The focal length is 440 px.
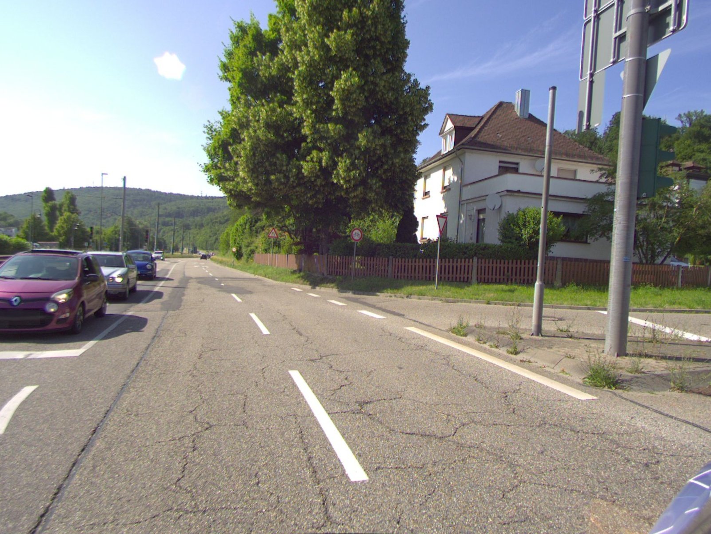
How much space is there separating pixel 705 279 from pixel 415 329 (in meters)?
17.6

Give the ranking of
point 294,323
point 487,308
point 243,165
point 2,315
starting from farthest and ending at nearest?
point 243,165, point 487,308, point 294,323, point 2,315

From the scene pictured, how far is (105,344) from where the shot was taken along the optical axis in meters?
7.10

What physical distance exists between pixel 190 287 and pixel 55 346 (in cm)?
1300

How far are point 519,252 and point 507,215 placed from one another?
1.82 metres

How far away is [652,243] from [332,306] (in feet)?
49.2

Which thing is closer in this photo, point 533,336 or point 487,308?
point 533,336

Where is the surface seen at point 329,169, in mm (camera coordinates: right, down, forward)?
(-1099, -4011, 18882)

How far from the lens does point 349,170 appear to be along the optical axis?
18.4m

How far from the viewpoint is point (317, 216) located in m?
20.8

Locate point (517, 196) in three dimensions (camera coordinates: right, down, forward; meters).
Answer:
(8.00, -3.38, 21.90)

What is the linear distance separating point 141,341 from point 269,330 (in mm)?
2330

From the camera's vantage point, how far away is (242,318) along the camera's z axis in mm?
10349

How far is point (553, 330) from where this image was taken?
8430 millimetres

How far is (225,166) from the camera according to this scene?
2173cm

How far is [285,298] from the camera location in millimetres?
15345

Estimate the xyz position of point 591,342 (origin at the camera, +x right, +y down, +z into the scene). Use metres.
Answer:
(3.89, 1.19, 7.34)

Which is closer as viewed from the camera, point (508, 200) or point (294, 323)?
point (294, 323)

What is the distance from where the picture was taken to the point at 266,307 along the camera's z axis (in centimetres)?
1255

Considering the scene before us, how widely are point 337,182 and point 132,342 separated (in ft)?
42.3

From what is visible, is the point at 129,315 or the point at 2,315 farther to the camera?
the point at 129,315

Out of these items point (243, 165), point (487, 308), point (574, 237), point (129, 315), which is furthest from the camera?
point (574, 237)

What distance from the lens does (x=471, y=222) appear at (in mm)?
25427
